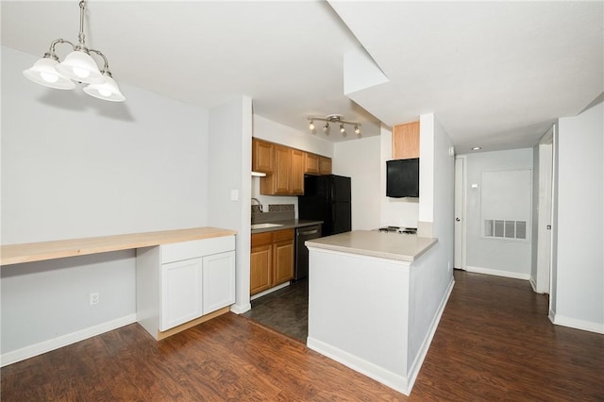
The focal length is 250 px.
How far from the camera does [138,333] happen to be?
7.75ft

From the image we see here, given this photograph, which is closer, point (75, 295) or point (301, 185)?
point (75, 295)

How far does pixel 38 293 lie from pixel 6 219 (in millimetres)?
643

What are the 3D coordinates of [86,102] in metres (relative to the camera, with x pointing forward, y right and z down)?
(2.26, -1.99, -0.91)

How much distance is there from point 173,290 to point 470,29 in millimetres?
2888

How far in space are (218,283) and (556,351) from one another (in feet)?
10.4

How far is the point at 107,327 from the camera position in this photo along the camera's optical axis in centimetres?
238

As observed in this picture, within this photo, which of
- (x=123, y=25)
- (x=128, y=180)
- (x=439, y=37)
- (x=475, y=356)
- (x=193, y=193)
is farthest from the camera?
(x=193, y=193)

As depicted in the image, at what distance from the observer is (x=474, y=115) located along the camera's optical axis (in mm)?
2549

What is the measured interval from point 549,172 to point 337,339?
3.86 meters

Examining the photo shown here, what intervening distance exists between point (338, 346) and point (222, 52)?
253 cm

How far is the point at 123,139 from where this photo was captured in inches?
97.6

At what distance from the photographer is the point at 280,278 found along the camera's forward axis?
11.4 ft

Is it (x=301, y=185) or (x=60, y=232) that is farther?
(x=301, y=185)

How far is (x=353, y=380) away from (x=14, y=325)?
264 centimetres

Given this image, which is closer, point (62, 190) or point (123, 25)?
point (123, 25)

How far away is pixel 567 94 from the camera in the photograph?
79.6 inches

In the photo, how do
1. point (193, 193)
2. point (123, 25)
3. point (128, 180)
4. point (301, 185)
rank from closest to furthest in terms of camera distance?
1. point (123, 25)
2. point (128, 180)
3. point (193, 193)
4. point (301, 185)

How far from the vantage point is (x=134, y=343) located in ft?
7.20

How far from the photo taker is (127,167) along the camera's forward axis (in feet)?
8.24

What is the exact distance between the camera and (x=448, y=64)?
1638 mm

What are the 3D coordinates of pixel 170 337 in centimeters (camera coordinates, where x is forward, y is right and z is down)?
(230, -123, 128)

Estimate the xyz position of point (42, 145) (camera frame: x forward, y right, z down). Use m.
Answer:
(2.04, -2.16, -0.46)
